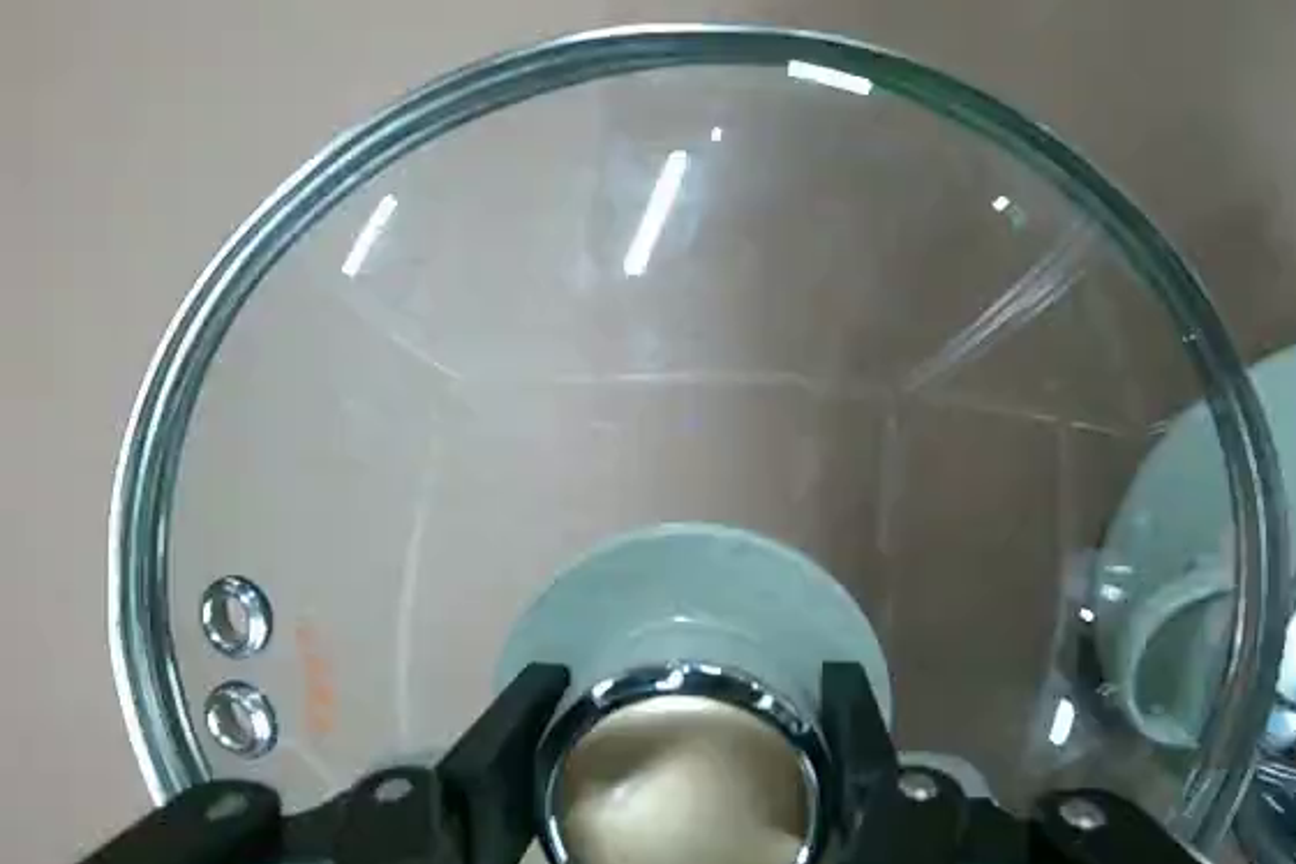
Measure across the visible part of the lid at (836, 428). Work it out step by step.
Actual span ≈ 22.0 cm
Edge pixels: (137, 402), (1266, 445)
Span in the image = sqrt((1266 - 137)^2 + (445 - 402)^2) = 1130 px
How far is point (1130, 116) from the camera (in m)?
0.391
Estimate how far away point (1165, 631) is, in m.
0.301
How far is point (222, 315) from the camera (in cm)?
17.2
